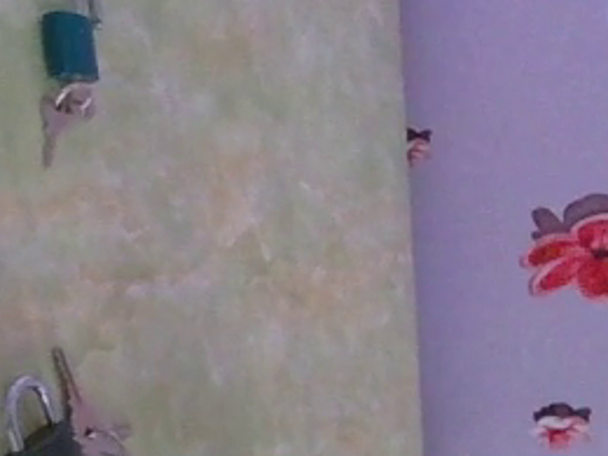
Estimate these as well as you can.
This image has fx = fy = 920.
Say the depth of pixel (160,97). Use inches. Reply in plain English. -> Around 17.2 in.
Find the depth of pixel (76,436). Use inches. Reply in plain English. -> Somewhere near 13.2 in.
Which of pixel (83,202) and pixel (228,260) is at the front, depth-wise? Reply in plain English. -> Pixel (83,202) is the nearer one.
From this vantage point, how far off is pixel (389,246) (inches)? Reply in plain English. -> It's about 28.1 in away.
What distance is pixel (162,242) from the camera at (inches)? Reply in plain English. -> It's roughly 16.5 in from the lens.
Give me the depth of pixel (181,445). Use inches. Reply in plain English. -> I'd say 16.1 in.
